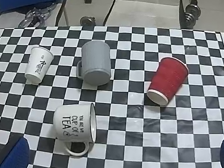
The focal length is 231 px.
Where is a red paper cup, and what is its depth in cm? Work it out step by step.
Pixel: (166, 81)
Endpoints: (156, 103), (178, 59)
Size in pixels = √((178 − 156)² + (103 − 59)²) = 49 px
Real size ≈ 13.5 cm
Depth = focal length × real size ÷ size in pixels = 231 × 13.5 ÷ 49 = 63.6 cm
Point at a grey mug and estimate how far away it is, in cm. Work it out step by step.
Pixel: (94, 63)
Endpoints: (95, 39), (95, 86)
Size in pixels = 86 − 39 = 47 px
Real size ≈ 13.3 cm
Depth = focal length × real size ÷ size in pixels = 231 × 13.3 ÷ 47 = 65.4 cm
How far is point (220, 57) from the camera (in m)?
0.750
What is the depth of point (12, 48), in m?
0.749
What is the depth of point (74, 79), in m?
0.676
